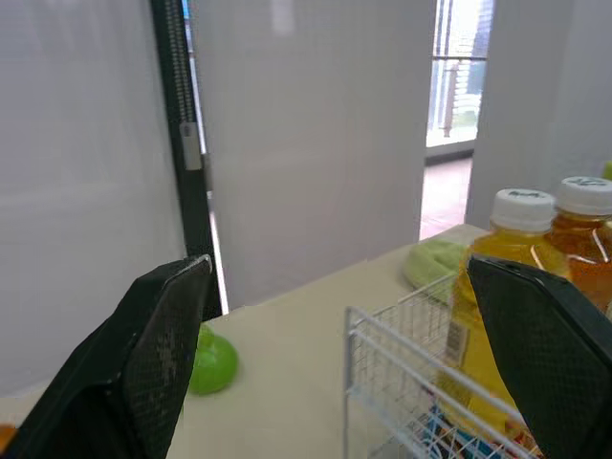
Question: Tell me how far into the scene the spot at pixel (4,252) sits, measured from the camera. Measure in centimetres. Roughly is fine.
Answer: 55 cm or so.

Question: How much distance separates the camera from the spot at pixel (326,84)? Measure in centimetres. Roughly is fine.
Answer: Roughly 81 cm from the viewpoint.

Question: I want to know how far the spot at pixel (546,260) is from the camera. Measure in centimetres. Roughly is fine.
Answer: Close to 20 cm.

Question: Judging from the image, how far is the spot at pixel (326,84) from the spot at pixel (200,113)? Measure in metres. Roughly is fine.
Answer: Best guess: 0.29 m.

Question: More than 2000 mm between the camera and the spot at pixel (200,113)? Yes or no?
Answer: no

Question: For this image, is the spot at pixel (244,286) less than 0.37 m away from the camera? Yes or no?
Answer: no

